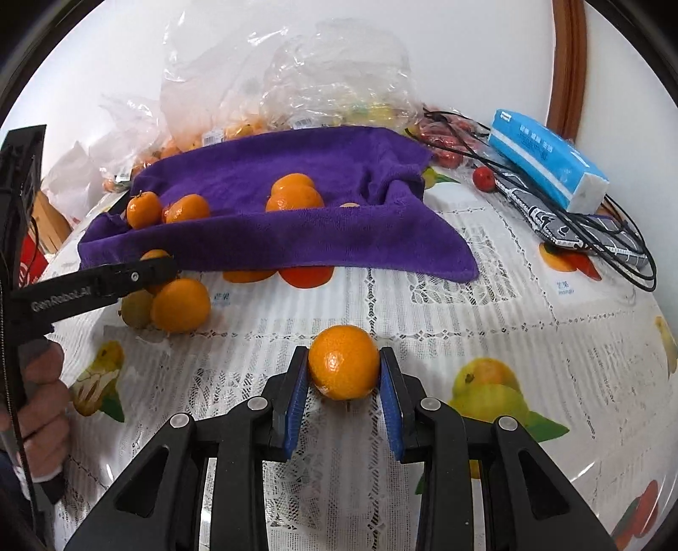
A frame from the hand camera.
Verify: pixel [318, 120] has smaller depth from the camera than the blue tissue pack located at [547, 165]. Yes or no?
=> no
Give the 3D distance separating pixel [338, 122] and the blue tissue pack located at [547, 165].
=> Roughly 25.5 centimeters.
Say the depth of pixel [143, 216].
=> That's 20.1 centimeters.
